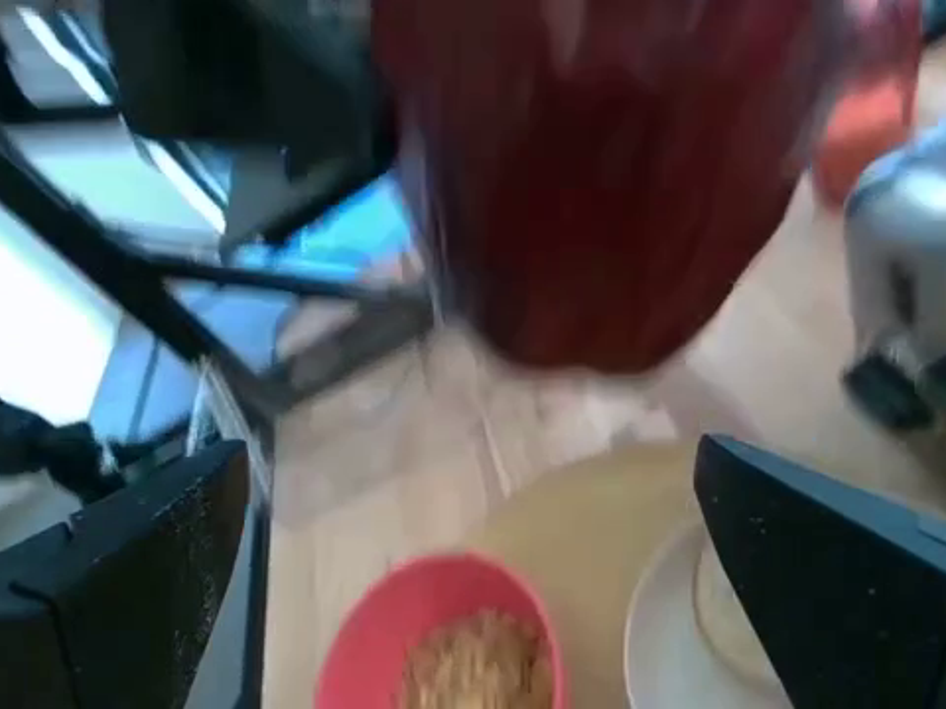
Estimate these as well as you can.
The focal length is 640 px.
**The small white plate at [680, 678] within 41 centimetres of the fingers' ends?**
Yes.

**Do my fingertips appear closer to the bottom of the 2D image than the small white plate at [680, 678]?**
No.

